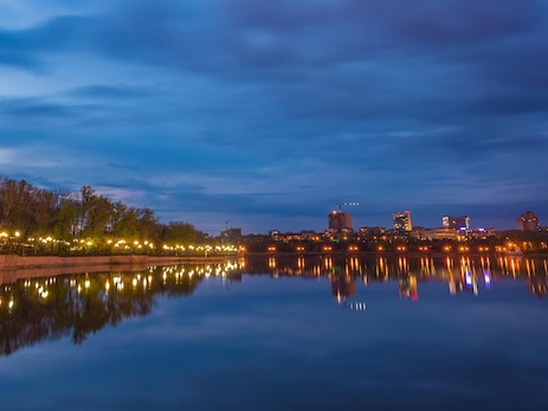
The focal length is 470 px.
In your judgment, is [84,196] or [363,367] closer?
[363,367]

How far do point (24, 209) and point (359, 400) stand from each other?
6593 cm

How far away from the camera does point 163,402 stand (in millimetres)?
10096

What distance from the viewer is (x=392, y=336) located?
53.9 feet

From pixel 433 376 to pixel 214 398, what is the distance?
5.33 m

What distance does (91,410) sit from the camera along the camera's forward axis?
9662mm

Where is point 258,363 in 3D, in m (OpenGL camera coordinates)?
(-0.43, -4.39, -13.19)

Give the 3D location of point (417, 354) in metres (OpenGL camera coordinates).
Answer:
(4.19, -4.36, -13.75)

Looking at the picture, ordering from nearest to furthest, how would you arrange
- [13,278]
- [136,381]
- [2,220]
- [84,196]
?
[136,381]
[13,278]
[2,220]
[84,196]

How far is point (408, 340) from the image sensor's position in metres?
15.8

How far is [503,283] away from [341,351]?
29999 mm

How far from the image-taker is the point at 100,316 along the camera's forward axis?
22241 millimetres

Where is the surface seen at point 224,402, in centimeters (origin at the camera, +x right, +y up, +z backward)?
(-105, -416, -1001)

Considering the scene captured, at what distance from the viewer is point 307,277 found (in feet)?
166

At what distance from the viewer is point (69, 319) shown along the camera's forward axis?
21302 mm

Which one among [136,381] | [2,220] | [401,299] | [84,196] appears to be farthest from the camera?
[84,196]

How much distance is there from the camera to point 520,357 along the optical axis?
43.5 ft

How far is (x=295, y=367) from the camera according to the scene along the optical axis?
41.1 feet

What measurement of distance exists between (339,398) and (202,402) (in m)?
2.89

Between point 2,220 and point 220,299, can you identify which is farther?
point 2,220

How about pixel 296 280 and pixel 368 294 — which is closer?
pixel 368 294

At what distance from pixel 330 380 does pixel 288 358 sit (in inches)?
101

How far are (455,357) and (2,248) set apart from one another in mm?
67169
